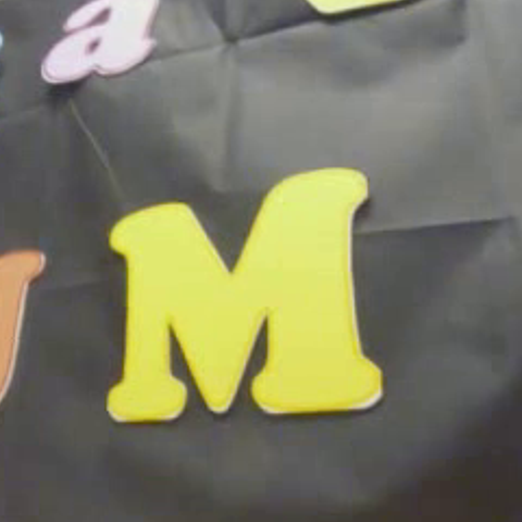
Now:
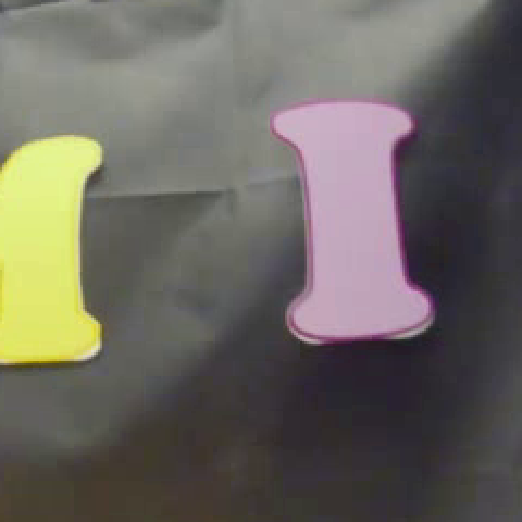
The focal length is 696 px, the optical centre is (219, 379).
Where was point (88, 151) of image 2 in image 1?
[351, 183]
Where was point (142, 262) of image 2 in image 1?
[422, 299]
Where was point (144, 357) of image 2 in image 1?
[430, 403]
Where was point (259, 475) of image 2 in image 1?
out of view
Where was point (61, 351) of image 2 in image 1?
[340, 398]
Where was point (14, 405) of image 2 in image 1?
[290, 457]
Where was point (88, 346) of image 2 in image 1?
[368, 393]
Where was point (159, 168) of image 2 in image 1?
[431, 197]
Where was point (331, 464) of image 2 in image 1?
out of view
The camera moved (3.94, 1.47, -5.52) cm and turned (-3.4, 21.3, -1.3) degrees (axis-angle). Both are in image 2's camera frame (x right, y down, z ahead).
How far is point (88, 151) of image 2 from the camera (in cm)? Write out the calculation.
Match in image 1: (351, 183)
Lens distortion: too large to triangulate
Depth: about 83.1 cm
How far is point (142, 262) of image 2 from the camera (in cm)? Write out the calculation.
Match in image 1: (422, 299)
Lens distortion: too large to triangulate
Depth: about 78.4 cm
